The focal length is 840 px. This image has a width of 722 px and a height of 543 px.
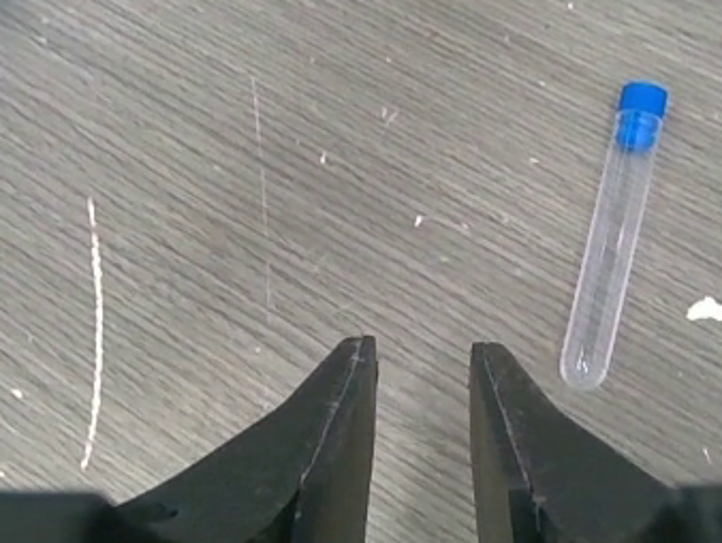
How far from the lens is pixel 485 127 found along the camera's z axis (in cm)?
24.0

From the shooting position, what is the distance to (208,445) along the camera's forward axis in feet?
0.79

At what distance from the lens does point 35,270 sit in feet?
0.86

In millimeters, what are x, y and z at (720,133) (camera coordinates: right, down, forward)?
(100, -38, 225)

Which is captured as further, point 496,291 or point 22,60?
point 22,60

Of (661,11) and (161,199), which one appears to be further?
(161,199)

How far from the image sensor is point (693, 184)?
22.3 centimetres

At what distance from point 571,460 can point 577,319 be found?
137mm

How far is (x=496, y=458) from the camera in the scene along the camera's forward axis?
0.09 meters

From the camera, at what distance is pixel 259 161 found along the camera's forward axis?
25.3 cm

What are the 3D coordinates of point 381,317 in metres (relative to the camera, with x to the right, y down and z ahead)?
(0.006, 0.013, 0.236)

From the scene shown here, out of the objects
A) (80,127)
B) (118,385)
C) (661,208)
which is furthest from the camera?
(80,127)

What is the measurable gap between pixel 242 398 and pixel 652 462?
113 millimetres

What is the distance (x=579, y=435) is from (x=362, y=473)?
4.1 centimetres

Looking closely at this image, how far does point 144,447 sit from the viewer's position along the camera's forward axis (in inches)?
9.57

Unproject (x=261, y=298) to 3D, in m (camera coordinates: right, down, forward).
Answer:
(-0.028, 0.008, 0.244)

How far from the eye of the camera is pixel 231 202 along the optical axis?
9.95 inches

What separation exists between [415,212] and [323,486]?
16.0 centimetres

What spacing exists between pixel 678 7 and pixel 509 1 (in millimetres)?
49

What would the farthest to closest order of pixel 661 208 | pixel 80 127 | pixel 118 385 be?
1. pixel 80 127
2. pixel 118 385
3. pixel 661 208

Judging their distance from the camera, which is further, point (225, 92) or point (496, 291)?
point (225, 92)

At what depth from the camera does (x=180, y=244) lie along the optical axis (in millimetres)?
253
